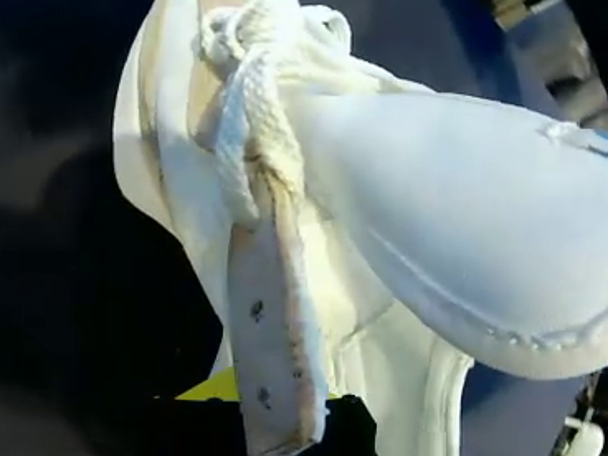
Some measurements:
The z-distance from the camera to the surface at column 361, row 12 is 9.7in.
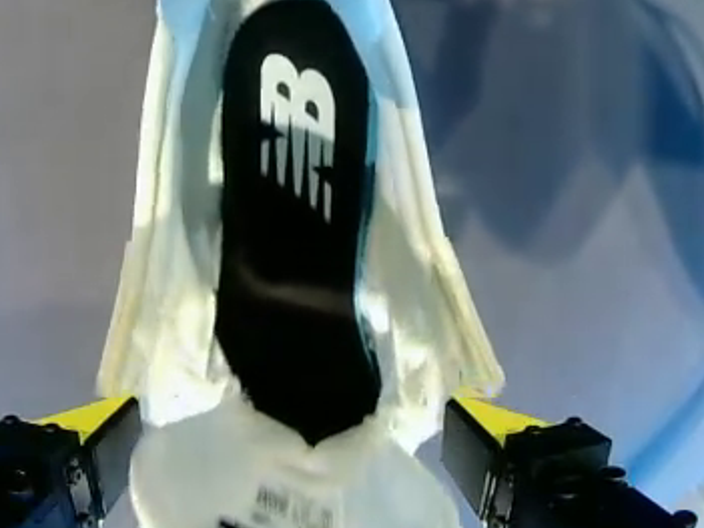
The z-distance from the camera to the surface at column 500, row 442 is 3.3in.
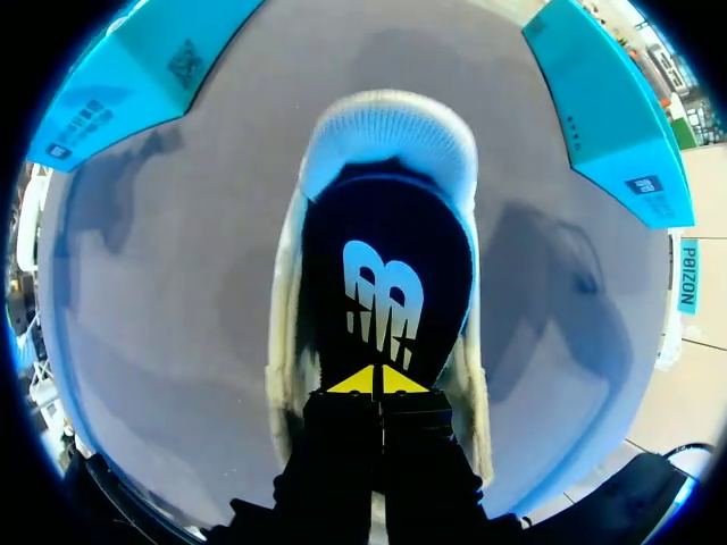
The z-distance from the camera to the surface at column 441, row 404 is 2.9in.
